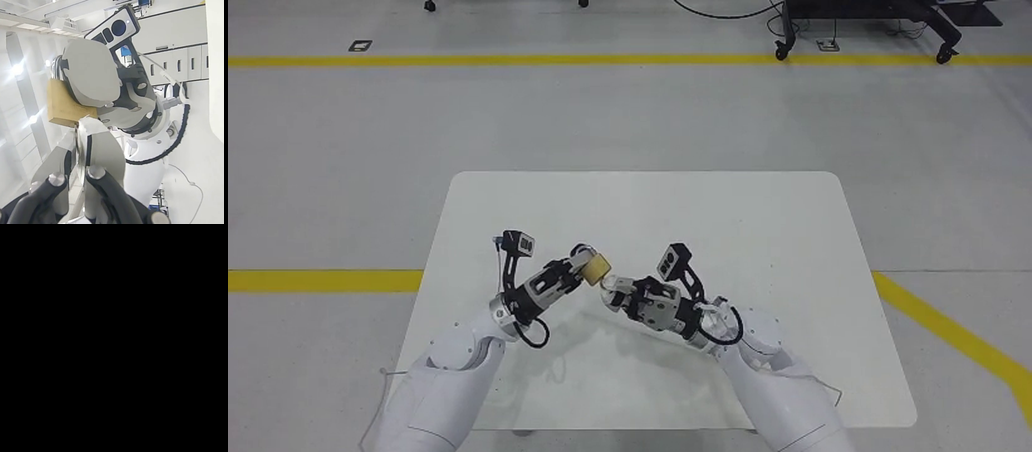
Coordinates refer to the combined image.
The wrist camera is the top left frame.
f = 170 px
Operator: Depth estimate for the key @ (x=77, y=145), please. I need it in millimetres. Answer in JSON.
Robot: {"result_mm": 113}
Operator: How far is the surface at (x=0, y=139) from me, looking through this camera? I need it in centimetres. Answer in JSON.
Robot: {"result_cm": 352.6}
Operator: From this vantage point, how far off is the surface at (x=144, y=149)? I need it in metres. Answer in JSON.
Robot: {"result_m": 0.290}
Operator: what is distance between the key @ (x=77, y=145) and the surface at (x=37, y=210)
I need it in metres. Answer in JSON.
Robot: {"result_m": 0.054}
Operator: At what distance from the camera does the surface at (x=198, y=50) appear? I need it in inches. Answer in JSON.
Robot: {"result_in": 64.9}
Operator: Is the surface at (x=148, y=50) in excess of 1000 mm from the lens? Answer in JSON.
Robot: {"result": true}
